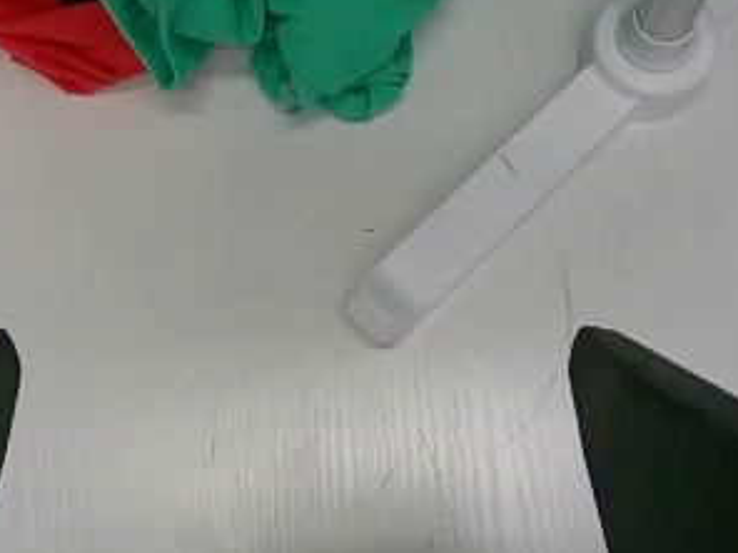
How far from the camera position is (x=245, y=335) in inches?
17.45

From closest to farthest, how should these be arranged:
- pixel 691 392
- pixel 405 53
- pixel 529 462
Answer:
pixel 691 392
pixel 529 462
pixel 405 53

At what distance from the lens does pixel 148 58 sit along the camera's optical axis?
1.389 feet

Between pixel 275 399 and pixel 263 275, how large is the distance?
5.8 centimetres

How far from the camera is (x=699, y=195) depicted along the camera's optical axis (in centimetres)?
45.5

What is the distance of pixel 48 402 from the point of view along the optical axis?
1.435 ft

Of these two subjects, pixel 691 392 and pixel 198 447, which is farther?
pixel 198 447

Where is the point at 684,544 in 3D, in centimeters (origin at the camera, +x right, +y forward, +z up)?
(3.5, 11.3, -3.0)

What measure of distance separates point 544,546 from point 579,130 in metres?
0.18

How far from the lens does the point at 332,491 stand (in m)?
0.43

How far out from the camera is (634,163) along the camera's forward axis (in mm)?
458

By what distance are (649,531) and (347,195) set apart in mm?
343

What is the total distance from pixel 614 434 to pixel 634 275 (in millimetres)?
322

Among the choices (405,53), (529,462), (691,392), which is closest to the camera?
(691,392)

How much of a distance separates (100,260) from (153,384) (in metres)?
0.07

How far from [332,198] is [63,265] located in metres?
0.13

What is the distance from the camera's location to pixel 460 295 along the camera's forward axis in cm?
44.5

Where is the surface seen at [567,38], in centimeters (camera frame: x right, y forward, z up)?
(9.5, 47.5, 11.6)

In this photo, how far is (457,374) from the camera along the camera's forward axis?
17.23 inches

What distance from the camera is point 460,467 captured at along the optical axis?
1.406 feet

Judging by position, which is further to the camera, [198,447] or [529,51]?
[529,51]

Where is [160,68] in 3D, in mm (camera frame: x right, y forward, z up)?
(-94, 429, 94)

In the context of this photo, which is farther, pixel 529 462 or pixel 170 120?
pixel 170 120
